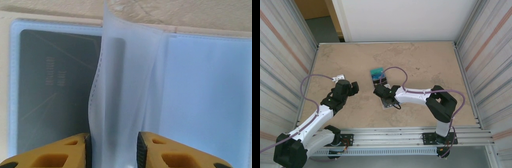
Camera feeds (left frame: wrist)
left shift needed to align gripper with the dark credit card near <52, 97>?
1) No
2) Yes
2

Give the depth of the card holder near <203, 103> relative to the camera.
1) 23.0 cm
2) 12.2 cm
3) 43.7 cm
2

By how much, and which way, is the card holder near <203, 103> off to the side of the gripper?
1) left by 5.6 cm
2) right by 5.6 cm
2

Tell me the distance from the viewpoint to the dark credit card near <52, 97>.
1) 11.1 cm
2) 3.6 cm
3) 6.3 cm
1

